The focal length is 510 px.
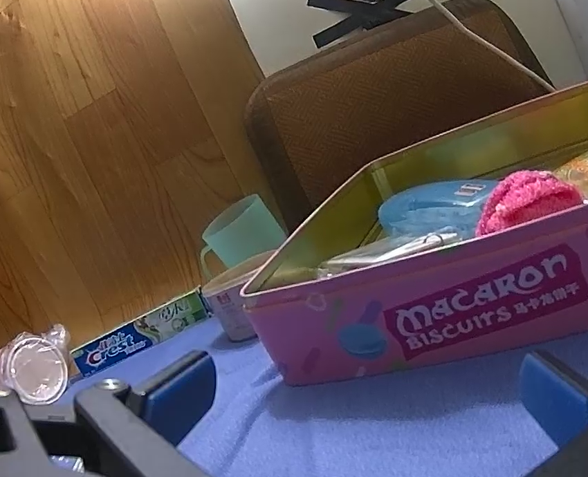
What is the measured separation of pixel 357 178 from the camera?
1.734 ft

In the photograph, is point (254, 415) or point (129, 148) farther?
point (129, 148)

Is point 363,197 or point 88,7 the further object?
point 88,7

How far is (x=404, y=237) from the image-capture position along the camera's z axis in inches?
15.87

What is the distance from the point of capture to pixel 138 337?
60.8cm

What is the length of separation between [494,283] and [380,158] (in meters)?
0.33

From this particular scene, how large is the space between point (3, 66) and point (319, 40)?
0.44 m

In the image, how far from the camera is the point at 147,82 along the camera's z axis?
2.033ft

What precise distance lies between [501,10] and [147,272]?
57.8 centimetres

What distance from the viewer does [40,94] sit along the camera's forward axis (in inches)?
24.58

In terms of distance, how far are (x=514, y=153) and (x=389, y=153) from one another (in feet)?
0.44

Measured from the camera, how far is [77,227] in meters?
0.67

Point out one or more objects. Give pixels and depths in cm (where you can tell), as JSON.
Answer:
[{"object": "blue plastic case", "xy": [422, 205], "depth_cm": 40.0}, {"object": "pink tin", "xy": [519, 303], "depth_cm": 23.6}, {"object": "clear packet", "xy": [380, 254]}]

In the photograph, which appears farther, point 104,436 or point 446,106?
point 446,106

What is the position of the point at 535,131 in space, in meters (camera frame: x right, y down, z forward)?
(0.240, -0.109, 0.473)

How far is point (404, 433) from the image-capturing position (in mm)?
235

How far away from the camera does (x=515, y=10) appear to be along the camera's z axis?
59.4cm

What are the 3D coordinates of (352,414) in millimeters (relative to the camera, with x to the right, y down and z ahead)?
(30, 95, 268)
